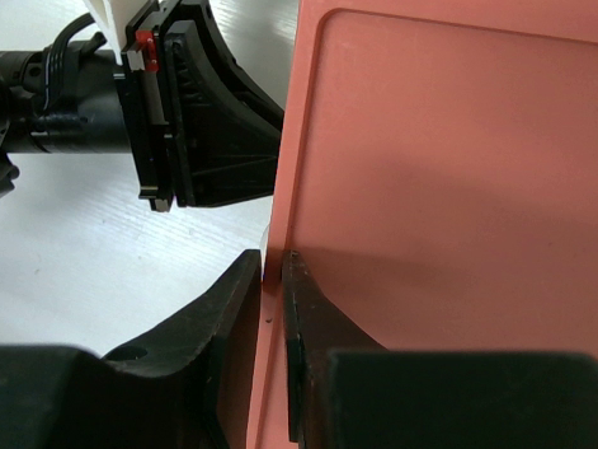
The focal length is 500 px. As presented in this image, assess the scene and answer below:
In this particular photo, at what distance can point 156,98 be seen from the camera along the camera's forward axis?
0.234 metres

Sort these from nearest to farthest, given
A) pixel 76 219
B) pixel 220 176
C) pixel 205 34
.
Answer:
pixel 205 34, pixel 220 176, pixel 76 219

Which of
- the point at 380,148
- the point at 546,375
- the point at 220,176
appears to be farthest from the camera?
the point at 220,176

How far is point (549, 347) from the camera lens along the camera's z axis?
0.153m

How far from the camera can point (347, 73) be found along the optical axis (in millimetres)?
129

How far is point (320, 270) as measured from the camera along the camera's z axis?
6.00 inches

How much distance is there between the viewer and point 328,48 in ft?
0.417

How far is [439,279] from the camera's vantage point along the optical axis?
0.150m

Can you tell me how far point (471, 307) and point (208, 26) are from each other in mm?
178

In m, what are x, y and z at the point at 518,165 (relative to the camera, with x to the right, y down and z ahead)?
(0.060, -0.016, 0.136)

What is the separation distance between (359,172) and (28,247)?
0.378 meters

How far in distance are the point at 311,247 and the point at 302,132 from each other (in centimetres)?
3.5

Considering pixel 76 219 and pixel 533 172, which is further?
pixel 76 219

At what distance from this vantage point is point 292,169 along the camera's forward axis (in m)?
0.138

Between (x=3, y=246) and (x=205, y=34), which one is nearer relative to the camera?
(x=205, y=34)

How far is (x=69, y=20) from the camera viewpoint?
13.94 inches

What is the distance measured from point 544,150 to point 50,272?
410 mm

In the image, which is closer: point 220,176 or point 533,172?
point 533,172

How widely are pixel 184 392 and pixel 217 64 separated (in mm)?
217

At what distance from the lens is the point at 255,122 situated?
0.256 m

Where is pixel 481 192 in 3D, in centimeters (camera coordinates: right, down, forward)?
(5.1, -0.9, 14.0)

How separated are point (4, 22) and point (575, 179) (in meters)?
0.400

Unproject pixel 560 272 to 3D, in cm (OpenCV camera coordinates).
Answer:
(7.6, 1.4, 14.6)
